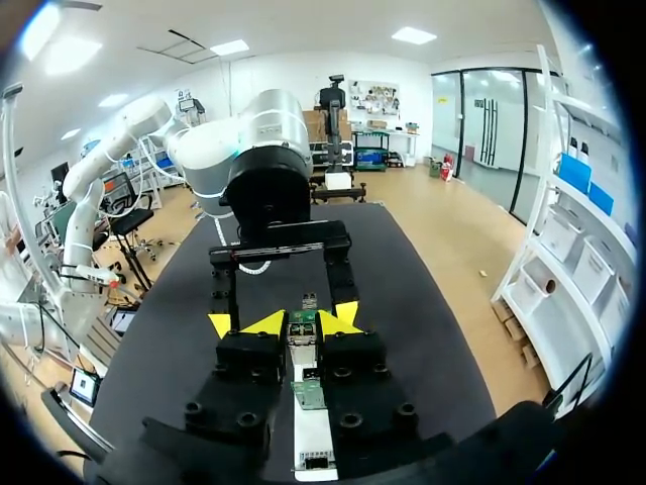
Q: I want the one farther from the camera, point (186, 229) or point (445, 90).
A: Point (445, 90)
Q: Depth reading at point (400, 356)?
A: 276 mm
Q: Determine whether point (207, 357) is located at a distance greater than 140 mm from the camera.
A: Yes
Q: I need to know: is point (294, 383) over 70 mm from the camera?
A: Yes
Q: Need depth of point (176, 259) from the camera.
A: 526 mm
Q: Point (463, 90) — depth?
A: 2411 mm
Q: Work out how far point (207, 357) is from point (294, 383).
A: 236 mm
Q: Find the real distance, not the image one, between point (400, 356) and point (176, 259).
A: 597 mm
